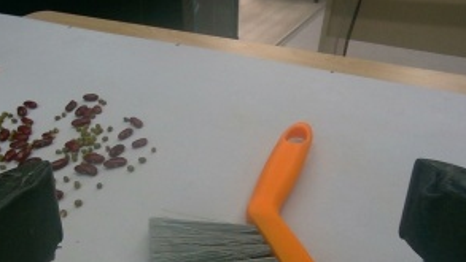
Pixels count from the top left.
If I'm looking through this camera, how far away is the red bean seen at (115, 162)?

26.3 cm

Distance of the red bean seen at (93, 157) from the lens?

26.8 cm

